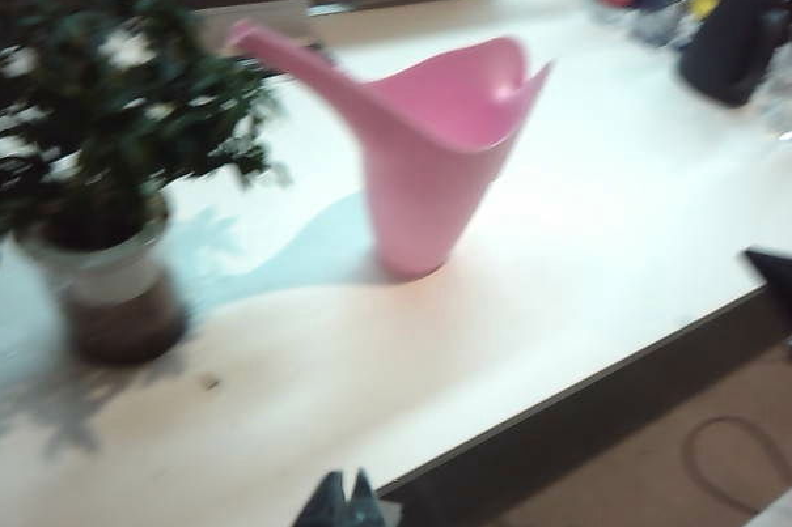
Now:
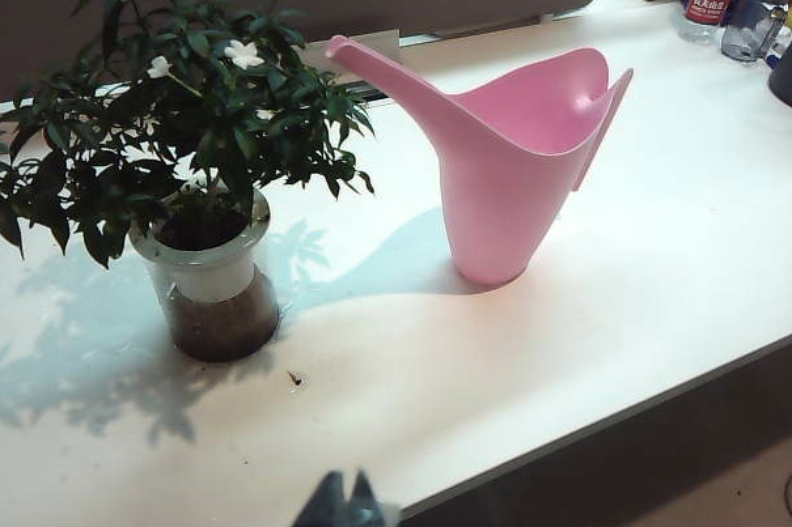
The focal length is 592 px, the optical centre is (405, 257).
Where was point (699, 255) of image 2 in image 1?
[611, 240]
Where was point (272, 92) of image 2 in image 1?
[168, 82]
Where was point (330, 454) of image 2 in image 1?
[253, 460]
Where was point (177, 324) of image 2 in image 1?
[71, 329]
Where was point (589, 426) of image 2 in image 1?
[510, 415]
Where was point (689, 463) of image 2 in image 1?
[598, 428]
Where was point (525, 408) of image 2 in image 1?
[448, 400]
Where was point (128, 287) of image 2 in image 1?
[12, 282]
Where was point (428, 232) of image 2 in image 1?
[348, 219]
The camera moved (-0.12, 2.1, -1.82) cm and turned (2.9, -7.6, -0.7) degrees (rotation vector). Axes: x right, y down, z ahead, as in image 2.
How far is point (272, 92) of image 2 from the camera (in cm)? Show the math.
Same point in image 1: (168, 82)
Lens distortion: small
Without the rotation = (168, 82) rotated by (-2.9, 7.6, 0.7) degrees = (259, 118)
Parallax in y = 118 - 92 = 26 px
Pixels from centre = 118 - 257 = -139 px
Depth = (focal length × move down - pixels from centre × move ahead) / parallax = (592 × 2.1 - (-139) × (-1.82)) / 26 = (1243.2 - 252.98) / 26 = 990.22 / 26 = 38.1 cm
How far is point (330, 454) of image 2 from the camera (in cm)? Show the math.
Same point in image 1: (253, 460)
Lens distortion: small
Without the rotation = (253, 460) rotated by (-2.9, 7.6, 0.7) degrees = (330, 487)
Parallax in y = 487 - 454 = 33 px
Pixels from centre = 487 - 257 = 230 px
Depth = (focal length × move down - pixels from centre × move ahead) / parallax = (592 × 2.1 - 230 × (-1.82)) / 33 = (1243.2 - (-418.6)) / 33 = 1661.8 / 33 = 50.4 cm
